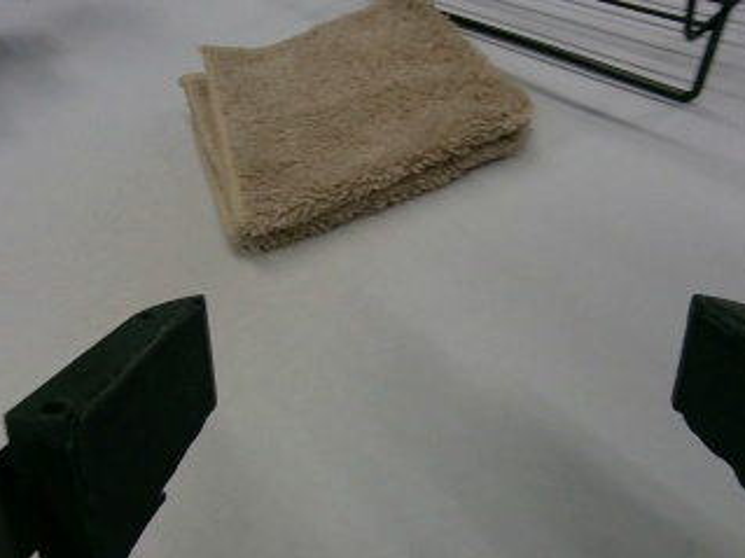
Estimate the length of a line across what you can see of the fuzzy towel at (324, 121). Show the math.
Actual size ≈ 12.9 cm
Edges: (204, 158), (495, 71)
Size in the image = √((495 − 204)² + (158 − 71)²) = 304 px
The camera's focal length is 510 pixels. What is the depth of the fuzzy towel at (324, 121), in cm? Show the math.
Depth = focal length × actual size / size in the image = 510 × 12.9 / 304 = 21.6 cm
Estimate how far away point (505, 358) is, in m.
0.150
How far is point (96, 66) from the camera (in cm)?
32.1
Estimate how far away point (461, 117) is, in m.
0.196
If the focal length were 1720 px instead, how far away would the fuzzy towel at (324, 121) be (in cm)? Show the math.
Depth = focal length × actual size / size in the image = 1720 × 12.9 / 304 = 73.0 cm
